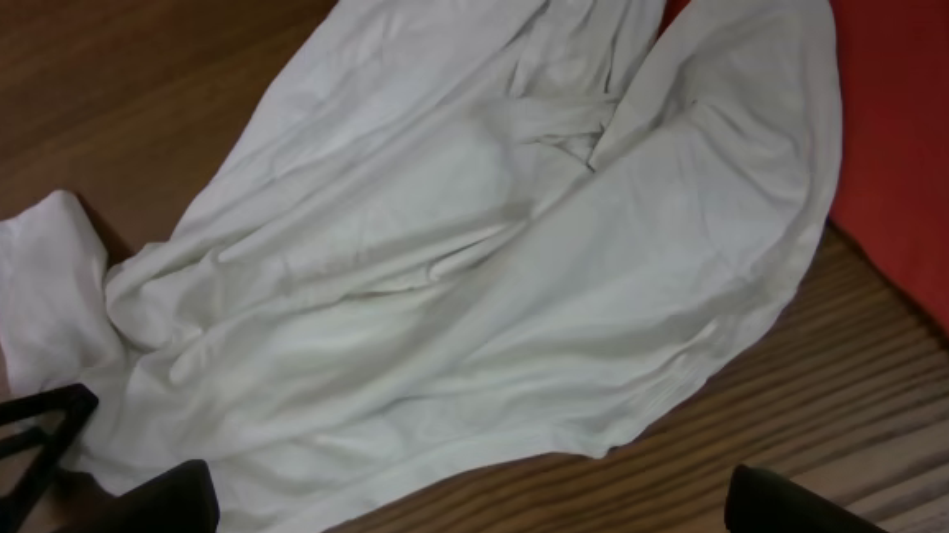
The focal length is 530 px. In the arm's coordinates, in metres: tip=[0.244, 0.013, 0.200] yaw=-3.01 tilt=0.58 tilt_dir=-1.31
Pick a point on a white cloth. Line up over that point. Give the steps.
White cloth: at (496, 235)
Going straight down, the gripper lands at: (516, 410)
Error right in the image ≈ -0.011 m
Error up in the image ≈ 0.103 m
Image right, in the arm's axes = (cos(yaw), sin(yaw)) = (cos(-3.01), sin(-3.01)) = (-0.991, -0.131)
Image up, in the arm's axes = (-sin(yaw), cos(yaw)) = (0.131, -0.991)
Move = error right · image right + error up · image up = -0.011 · (-0.991, -0.131) + 0.103 · (0.131, -0.991) = (0.024, -0.101) m
New position = tip + move = (0.244, 0.013) + (0.024, -0.101) = (0.268, -0.088) m
Distance to move = √(0.024² + (-0.101)²) = 0.104 m
Lined up already (within 0.02 m)? 0.104 ≥ 0.02, so no
